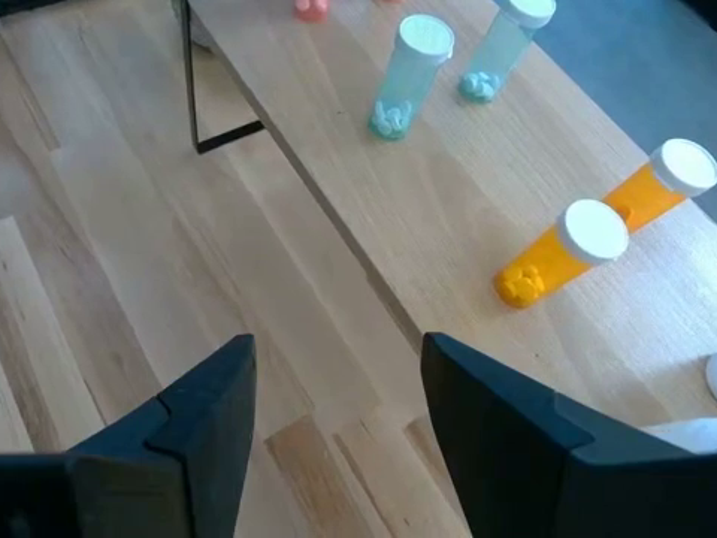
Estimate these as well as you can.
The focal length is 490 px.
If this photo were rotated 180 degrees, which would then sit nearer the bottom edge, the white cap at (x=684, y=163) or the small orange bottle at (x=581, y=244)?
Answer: The white cap
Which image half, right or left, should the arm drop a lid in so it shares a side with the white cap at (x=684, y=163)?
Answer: Right
